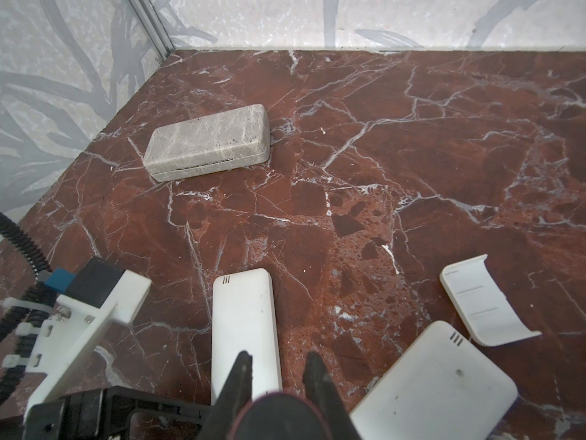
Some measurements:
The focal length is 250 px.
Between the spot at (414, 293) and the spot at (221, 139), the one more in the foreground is the spot at (414, 293).
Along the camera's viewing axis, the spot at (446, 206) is twenty-four centimetres out.
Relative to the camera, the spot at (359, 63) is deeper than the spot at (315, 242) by twelve centimetres.
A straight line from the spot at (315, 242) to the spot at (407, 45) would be thirty-four centimetres long.
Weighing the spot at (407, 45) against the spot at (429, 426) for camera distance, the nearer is the spot at (429, 426).
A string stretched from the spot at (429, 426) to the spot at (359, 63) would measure thirty-nine centimetres.
